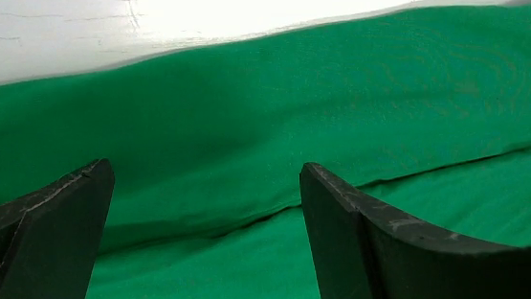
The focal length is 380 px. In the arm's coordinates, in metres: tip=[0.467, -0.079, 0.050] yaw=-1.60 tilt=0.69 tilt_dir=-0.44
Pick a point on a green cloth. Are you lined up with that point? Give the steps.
Green cloth: pixel (209, 131)
Spot straight below the gripper: (191, 153)
Offset right in the image ≈ 0.008 m
Offset up in the image ≈ 0.010 m
Image right, in the arm's axes = (cos(yaw), sin(yaw)) = (cos(-1.60), sin(-1.60)) = (-0.029, -1.000)
Image up, in the arm's axes = (-sin(yaw), cos(yaw)) = (1.000, -0.029)
Move = offset right × image right + offset up × image up = 0.008 × (-0.029, -1.000) + 0.010 × (1.000, -0.029) = (0.010, -0.008) m
Target = tip + move = (0.467, -0.079) + (0.010, -0.008) = (0.477, -0.087) m
Distance to move = √(0.010² + (-0.008)²) = 0.013 m
Lined up (within 0.02 m)? 0.013 < 0.02, so yes
